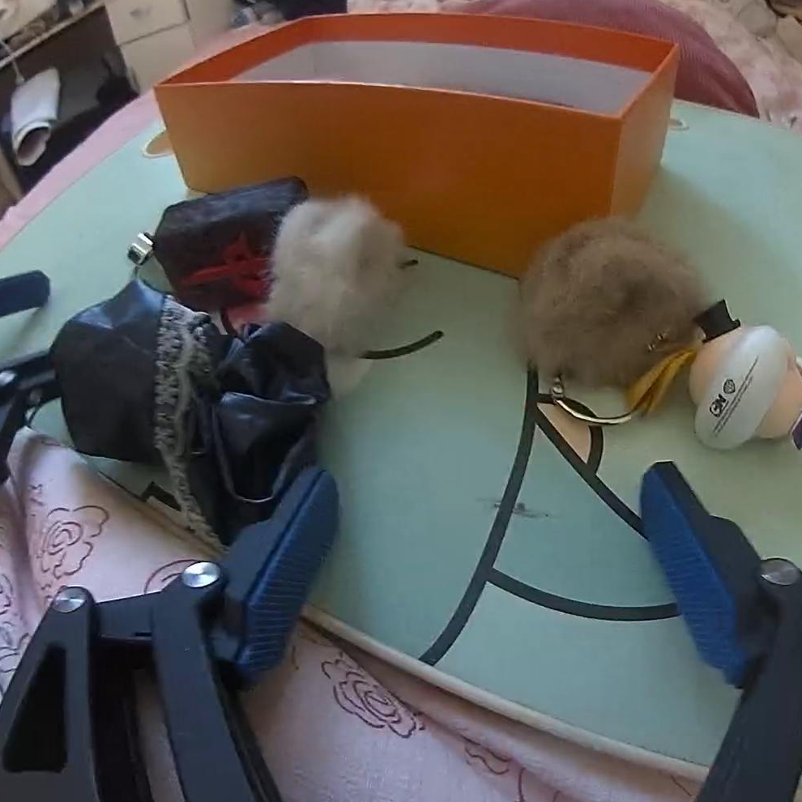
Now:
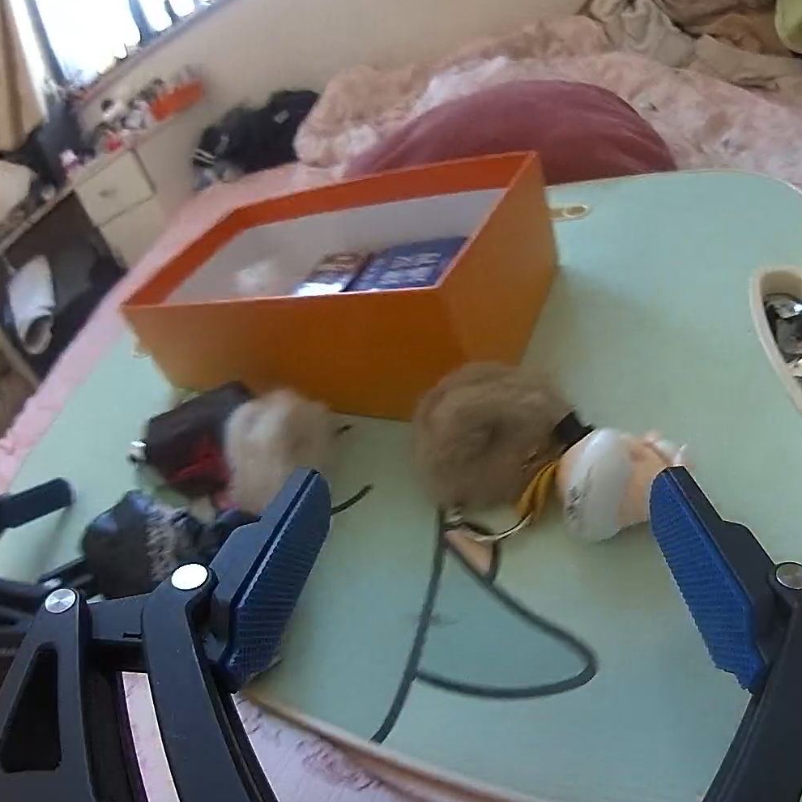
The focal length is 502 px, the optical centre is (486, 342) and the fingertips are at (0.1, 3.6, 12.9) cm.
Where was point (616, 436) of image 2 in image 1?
[778, 336]
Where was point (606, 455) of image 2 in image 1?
[770, 352]
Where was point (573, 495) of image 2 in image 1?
[727, 387]
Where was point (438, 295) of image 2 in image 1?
[617, 126]
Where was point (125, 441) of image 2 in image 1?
[125, 237]
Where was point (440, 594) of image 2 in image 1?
[527, 478]
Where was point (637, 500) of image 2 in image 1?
[781, 411]
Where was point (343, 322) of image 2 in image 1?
[455, 139]
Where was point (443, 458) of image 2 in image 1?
[572, 312]
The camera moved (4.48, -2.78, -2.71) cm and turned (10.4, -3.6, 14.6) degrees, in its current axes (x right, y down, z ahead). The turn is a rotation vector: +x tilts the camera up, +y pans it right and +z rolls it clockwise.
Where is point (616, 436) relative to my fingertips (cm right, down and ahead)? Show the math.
Match in image 1: (778, 336)
Lens distortion: too large to triangulate
Estimated depth ≈ 13.7 cm
Right of the camera ≈ 3.7 cm
Down from the camera ≈ 2.7 cm
Offset = (right, down, depth) - fingertips = (3.7, 2.7, 13.7) - (0.1, 3.6, 12.9) = (3.6, -0.9, 0.8) cm
Is that point where the fingertips would close? maybe
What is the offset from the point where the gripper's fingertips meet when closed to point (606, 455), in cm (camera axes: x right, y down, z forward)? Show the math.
Match in image 1: (770, 352)
Lens distortion: too large to triangulate
Estimated depth ≈ 13.4 cm
Right of the camera ≈ 3.3 cm
Down from the camera ≈ 3.2 cm
Offset = (right, down, depth) - fingertips = (3.3, 3.2, 13.4) - (0.1, 3.6, 12.9) = (3.2, -0.4, 0.5) cm
Is that point where the fingertips would close? maybe
